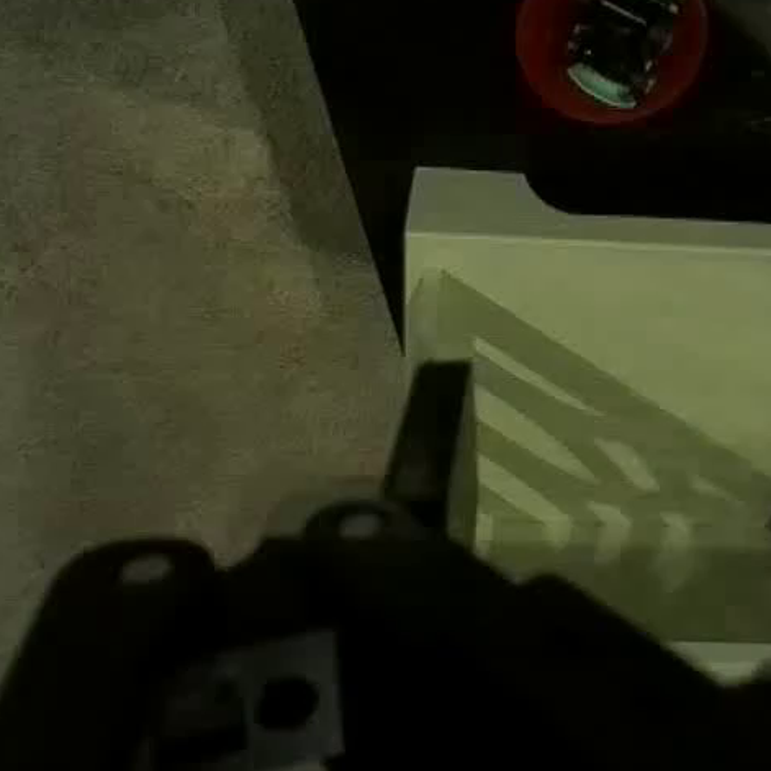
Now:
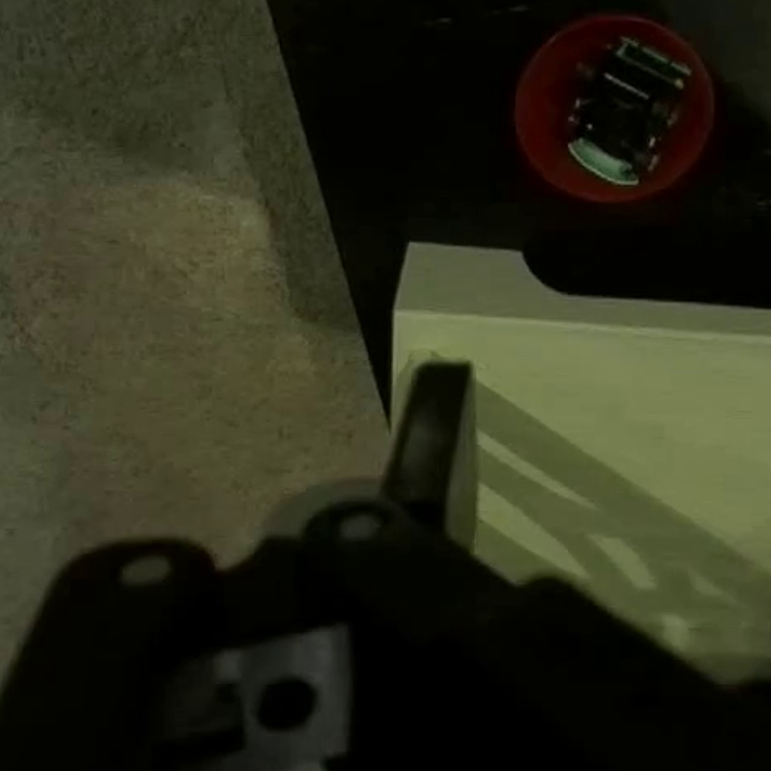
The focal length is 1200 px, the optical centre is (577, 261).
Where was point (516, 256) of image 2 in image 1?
[520, 178]
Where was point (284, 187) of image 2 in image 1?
[285, 117]
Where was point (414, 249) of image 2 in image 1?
[422, 173]
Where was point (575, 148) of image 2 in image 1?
[574, 72]
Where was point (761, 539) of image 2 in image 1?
[756, 440]
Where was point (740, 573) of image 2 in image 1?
[737, 473]
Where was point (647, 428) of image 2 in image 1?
[648, 338]
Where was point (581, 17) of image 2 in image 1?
out of view
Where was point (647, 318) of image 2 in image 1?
[646, 234]
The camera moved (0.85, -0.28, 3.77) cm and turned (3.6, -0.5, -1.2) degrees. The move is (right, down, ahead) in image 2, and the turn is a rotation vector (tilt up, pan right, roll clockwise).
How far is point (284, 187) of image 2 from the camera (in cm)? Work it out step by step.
Match in image 1: (285, 117)
Lens distortion: small
With the camera's turn undone = (285, 117) rotated by (-3.6, 0.5, 1.2) degrees = (300, 187)
Parallax in x = 300 - 284 = 16 px
Pixels from centre = 300 - 577 = -277 px
Depth = (focal length * move right - pixels from centre * move ahead) / parallax = (1200 * 0.85 - (-277) * 3.77) / 16 = (1020 - (-1044.29)) / 16 = 2064.29 / 16 = 129.0 cm
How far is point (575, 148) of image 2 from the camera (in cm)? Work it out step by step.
Match in image 1: (574, 72)
Lens distortion: small
With the camera's turn undone = (574, 72) rotated by (-3.6, 0.5, 1.2) degrees = (588, 149)
Parallax in x = 588 - 575 = 13 px
Pixels from centre = 588 - 577 = 11 px
Depth = (focal length * move right - pixels from centre * move ahead) / parallax = (1200 * 0.85 - 11 * 3.77) / 13 = (1020 - 41.47) / 13 = 978.53 / 13 = 75.3 cm
